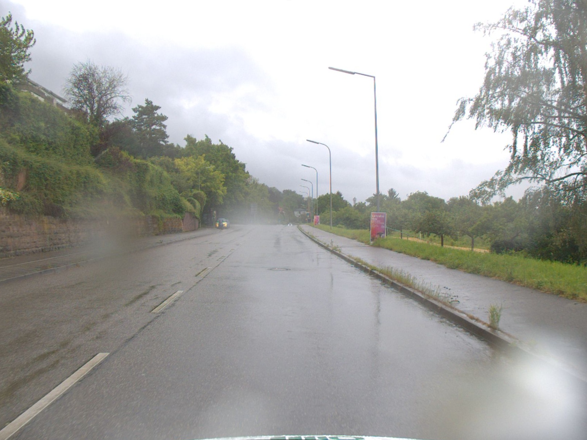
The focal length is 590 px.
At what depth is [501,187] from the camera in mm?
23872

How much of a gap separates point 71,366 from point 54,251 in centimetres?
1966

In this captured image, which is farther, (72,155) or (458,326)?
(72,155)

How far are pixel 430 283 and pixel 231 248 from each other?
2018 cm

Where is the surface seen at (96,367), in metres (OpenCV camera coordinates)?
(-2.03, 1.45, 6.09)

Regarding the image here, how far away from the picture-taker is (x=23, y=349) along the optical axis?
697cm

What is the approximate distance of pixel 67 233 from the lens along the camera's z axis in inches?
1047

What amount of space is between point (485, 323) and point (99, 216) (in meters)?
26.7

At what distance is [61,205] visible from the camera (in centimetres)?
2783

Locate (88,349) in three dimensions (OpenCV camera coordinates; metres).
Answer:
(-2.45, 1.47, 7.06)

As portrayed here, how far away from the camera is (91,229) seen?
30258 mm

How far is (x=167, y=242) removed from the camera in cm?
3509

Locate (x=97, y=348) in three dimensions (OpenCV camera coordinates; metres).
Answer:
(-2.31, 1.44, 6.94)

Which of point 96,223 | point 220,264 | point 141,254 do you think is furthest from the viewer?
point 96,223

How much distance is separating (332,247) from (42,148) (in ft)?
45.7

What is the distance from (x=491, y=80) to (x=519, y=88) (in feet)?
5.21

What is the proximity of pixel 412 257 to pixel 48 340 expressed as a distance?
1514 cm

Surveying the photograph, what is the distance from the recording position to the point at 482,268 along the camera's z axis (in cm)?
1469

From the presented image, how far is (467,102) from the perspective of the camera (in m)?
24.3

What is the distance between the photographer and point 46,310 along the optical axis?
388 inches

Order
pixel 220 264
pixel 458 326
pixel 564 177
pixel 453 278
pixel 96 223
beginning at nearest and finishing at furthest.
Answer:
pixel 458 326, pixel 453 278, pixel 220 264, pixel 564 177, pixel 96 223

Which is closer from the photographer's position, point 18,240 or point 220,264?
point 220,264

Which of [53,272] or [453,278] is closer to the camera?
[453,278]
